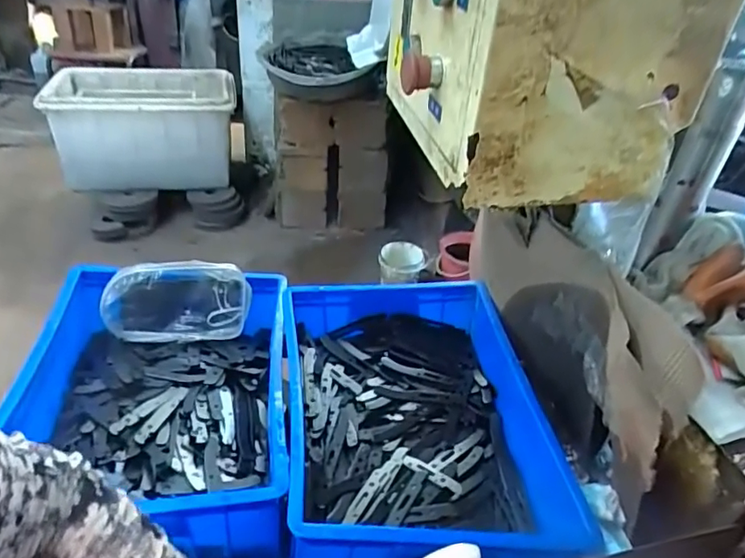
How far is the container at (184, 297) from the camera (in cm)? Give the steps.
Opposite edges: (99, 302), (251, 298)
True size ≈ 22.1 cm
Apparent size = sqrt((251 - 99)^2 + (302 - 298)^2) = 152 px
Focal length ≈ 560 px
Distance = focal length * true size / apparent size = 560 * 22.1 / 152 = 81.4 cm
